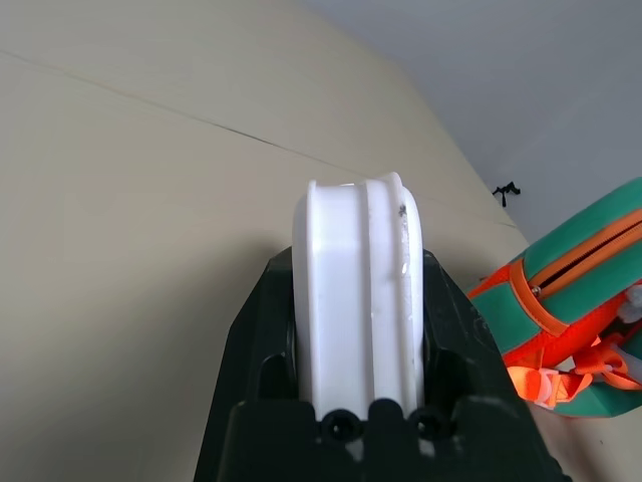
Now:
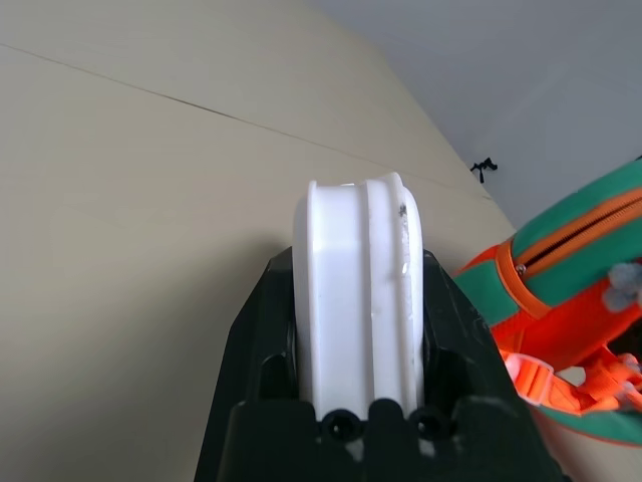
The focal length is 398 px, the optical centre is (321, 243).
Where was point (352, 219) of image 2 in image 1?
moved
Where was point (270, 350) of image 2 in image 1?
on the gripper
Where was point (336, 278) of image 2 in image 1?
moved
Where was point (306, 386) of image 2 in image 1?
on the gripper
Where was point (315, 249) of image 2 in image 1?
moved
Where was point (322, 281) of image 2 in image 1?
moved
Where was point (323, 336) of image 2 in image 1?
moved
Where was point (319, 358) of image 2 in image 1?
moved
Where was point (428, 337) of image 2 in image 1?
on the gripper
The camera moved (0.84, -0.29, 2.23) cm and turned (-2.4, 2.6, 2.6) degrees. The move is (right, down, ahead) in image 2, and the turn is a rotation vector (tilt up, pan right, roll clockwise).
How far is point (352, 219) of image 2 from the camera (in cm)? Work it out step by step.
Match in image 1: it moved, so can't triangulate
Estimated depth ~ 8.6 cm
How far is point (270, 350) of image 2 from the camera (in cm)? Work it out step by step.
Match in image 1: it moves with the camera, so can't triangulate
Estimated depth ~ 7.8 cm
